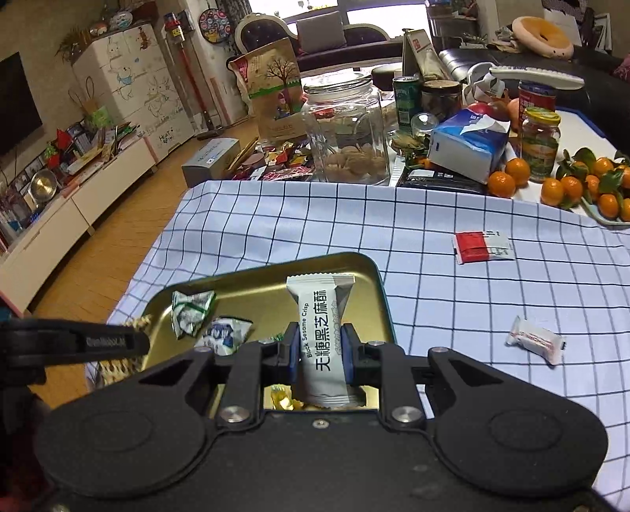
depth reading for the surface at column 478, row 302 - 27.8 cm
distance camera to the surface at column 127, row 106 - 163.0 cm
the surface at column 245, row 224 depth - 42.0 cm
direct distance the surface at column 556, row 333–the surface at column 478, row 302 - 9.7 cm
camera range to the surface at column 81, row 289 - 103.5 cm
